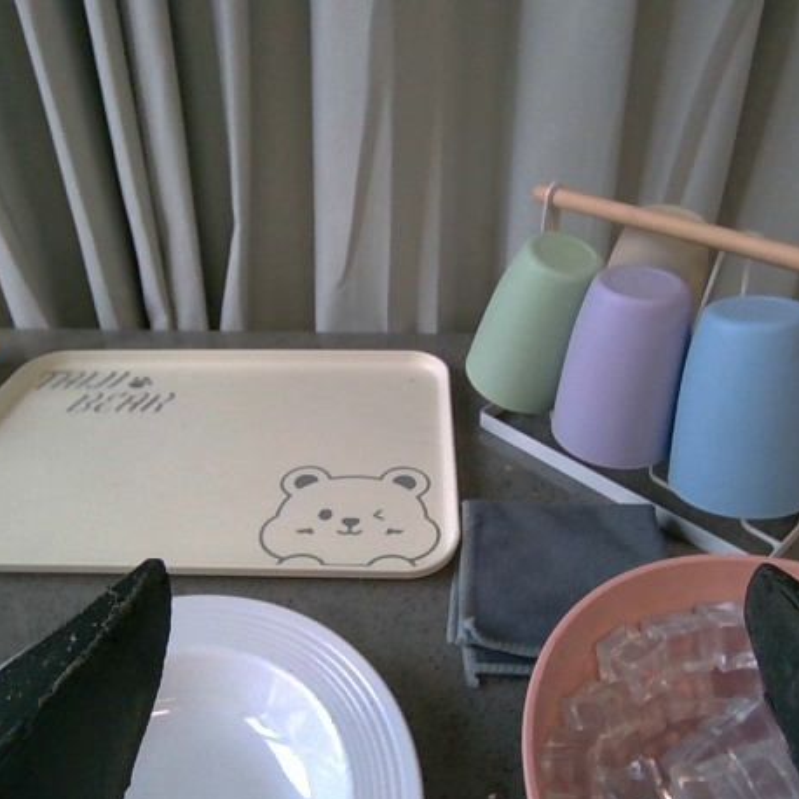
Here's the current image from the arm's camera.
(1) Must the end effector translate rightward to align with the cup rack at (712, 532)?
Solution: Yes
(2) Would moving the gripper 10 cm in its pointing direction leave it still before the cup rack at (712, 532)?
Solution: Yes
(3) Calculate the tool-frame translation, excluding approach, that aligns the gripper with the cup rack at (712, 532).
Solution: Right by 18.4 cm and down by 20.3 cm
